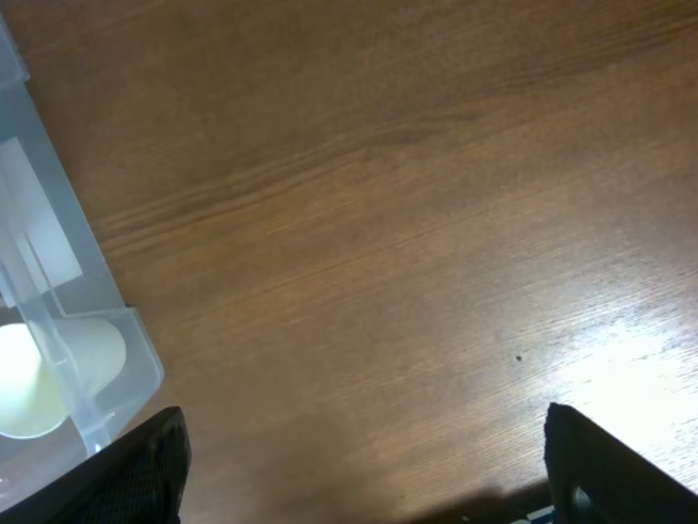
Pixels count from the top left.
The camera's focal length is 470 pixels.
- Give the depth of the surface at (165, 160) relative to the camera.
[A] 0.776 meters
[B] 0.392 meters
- [B]
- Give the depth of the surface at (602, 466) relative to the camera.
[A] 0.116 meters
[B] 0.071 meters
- [B]
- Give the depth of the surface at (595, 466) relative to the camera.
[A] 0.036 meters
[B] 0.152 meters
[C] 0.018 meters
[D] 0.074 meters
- [D]
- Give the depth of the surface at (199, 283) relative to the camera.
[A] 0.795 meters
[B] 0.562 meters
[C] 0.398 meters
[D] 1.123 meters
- [C]
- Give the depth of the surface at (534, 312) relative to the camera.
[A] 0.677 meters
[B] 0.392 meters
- [B]
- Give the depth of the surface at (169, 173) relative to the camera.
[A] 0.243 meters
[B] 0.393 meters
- [B]
